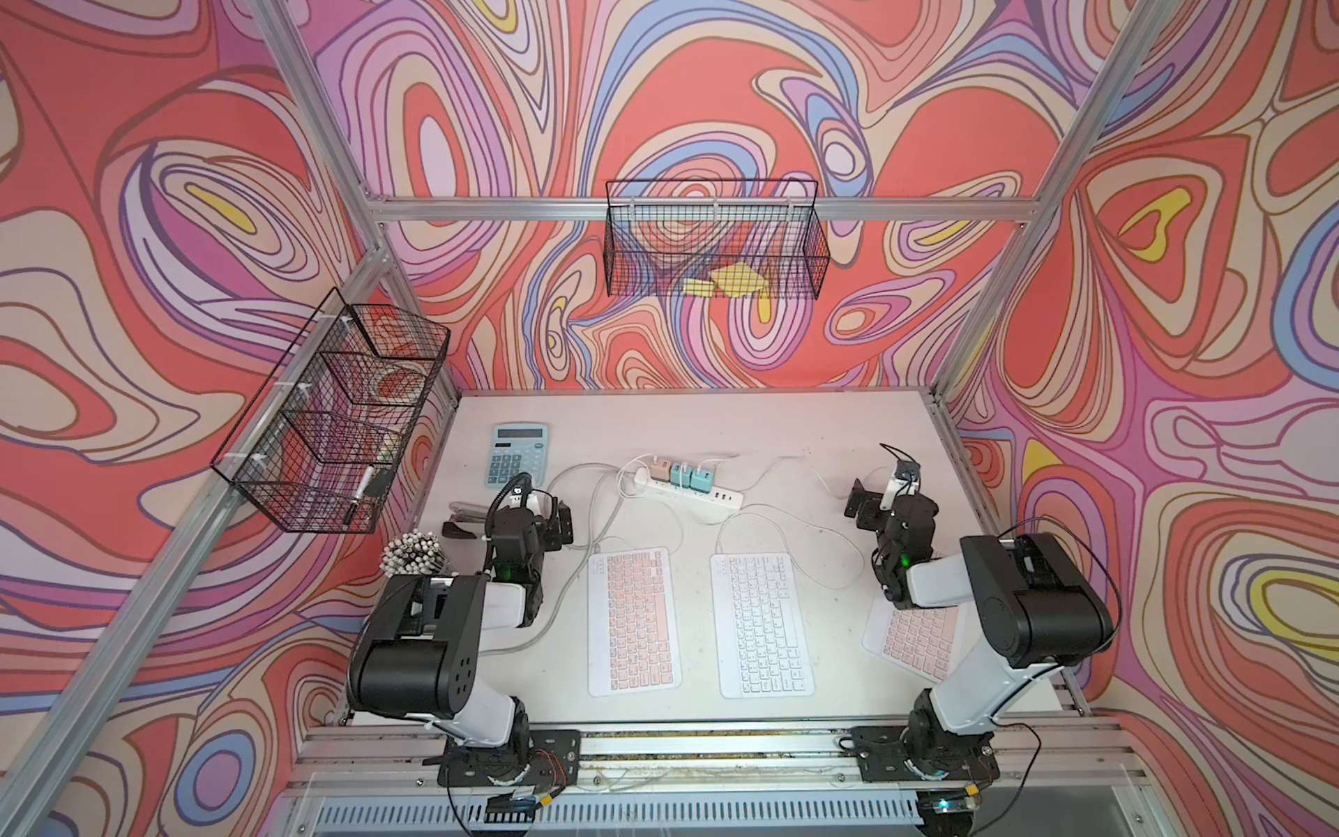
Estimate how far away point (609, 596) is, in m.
0.908
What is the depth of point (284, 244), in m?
0.742
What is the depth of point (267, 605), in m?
0.707
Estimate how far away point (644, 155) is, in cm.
86.9
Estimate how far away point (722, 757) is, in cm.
76.4
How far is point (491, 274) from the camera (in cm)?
103.0
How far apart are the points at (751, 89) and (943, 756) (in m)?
1.015
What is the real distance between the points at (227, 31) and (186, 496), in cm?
58.5
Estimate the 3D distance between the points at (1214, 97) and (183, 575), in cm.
134.0
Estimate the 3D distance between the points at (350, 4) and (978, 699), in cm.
120.5
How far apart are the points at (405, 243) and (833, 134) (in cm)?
79.7
